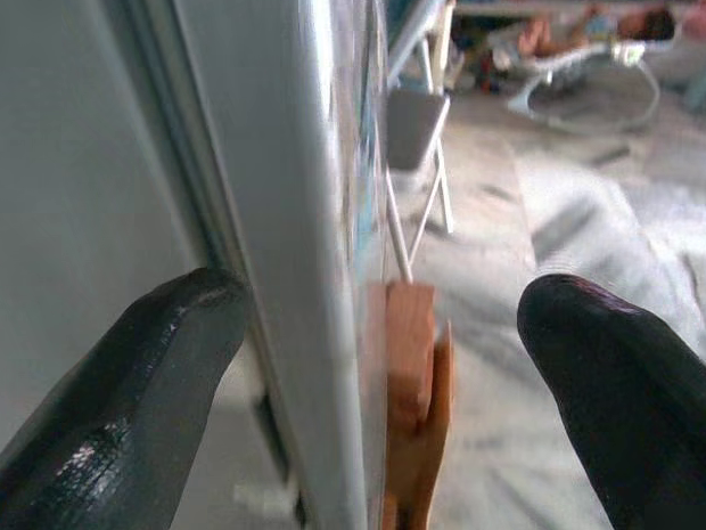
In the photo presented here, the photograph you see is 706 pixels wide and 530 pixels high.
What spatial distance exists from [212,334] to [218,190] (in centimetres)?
3.5

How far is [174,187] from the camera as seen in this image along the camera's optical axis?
10.5 centimetres

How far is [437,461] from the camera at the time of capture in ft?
2.491

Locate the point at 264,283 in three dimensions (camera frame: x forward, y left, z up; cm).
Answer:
(12.2, 2.3, -0.5)

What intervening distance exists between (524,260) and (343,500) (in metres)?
1.021

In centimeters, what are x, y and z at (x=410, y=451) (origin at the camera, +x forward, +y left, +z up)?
(79.2, -9.9, -32.1)

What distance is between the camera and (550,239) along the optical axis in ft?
4.018

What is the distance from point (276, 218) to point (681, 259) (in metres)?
1.363

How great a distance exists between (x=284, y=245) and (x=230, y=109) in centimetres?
3.5

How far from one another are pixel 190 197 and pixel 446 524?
79.4cm

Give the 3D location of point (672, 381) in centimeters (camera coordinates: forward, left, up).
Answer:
(6.2, -4.4, -1.6)

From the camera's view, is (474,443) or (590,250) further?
(590,250)

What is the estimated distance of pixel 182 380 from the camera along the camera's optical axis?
0.071 m

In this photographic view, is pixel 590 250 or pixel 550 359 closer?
pixel 550 359

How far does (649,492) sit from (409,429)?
0.790 m

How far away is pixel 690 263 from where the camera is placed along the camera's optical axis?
1.157 meters

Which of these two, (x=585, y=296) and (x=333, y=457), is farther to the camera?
(x=333, y=457)

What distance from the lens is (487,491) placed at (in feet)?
2.550

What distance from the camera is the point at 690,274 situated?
112.9 cm

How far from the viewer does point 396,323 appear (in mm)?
804

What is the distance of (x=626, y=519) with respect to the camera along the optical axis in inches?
2.66

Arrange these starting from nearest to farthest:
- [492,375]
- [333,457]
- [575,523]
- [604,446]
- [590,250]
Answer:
[604,446], [333,457], [575,523], [492,375], [590,250]

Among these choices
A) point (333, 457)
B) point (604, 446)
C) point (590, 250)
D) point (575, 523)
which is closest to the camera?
point (604, 446)
